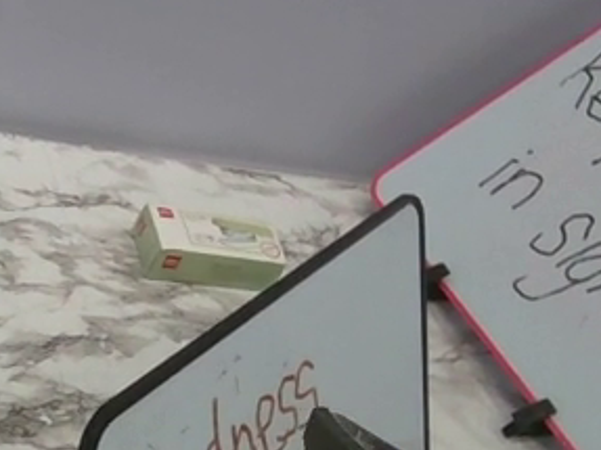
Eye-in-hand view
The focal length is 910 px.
<question>How far does the camera sit from pixel (135, 145) (millimetres)? Digits only.</question>
<answer>836</answer>
<question>Distance of pixel (61, 425) from camera < 780 millimeters?</question>
<answer>Yes.</answer>
<question>Give the depth of pixel (24, 281) relative to the camera. [millimetres] Digits only.</question>
<answer>632</answer>
